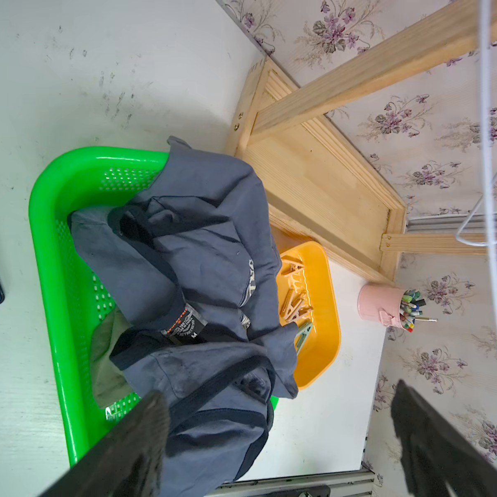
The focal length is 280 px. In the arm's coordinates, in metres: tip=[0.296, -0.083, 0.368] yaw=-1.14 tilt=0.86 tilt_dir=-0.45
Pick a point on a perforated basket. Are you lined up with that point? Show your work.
Perforated basket: at (95, 174)
Where the gripper would land if lowered vertically: (101, 296)
Offset right in the picture ≈ -0.019 m
Offset up in the picture ≈ 0.129 m
Picture right, in the arm's axes = (cos(yaw), sin(yaw)) = (cos(-1.14), sin(-1.14)) = (0.418, -0.909)
Picture up, in the arm's axes = (-sin(yaw), cos(yaw)) = (0.909, 0.418)
Move = offset right · picture right + offset up · picture up = -0.019 · (0.418, -0.909) + 0.129 · (0.909, 0.418) = (0.109, 0.071) m
New position = tip + move = (0.296, -0.083) + (0.109, 0.071) = (0.405, -0.012) m
Length of the move = √(0.109² + 0.071²) = 0.130 m
Lined up (within 0.02 m)? 0.130 ≥ 0.02, so no
